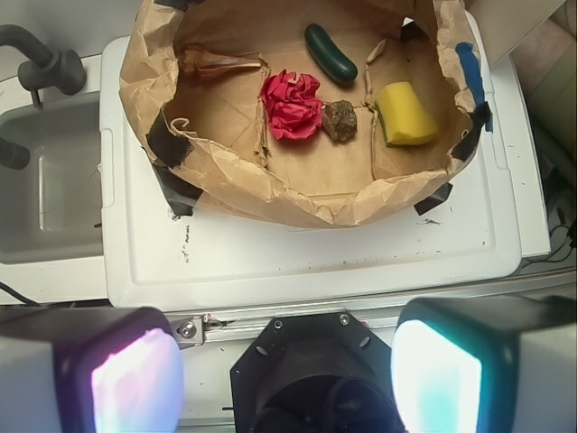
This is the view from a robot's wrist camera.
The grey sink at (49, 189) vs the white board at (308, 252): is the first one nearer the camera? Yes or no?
No.

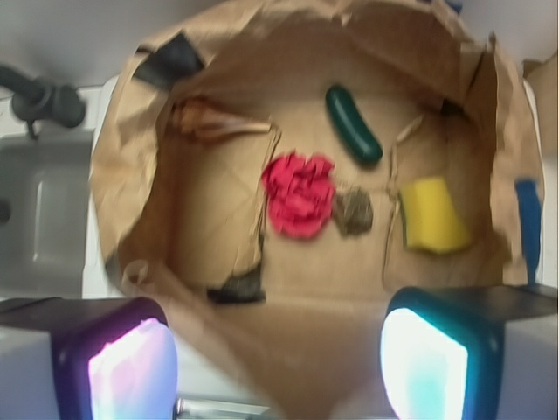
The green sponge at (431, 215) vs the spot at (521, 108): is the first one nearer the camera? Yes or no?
No.

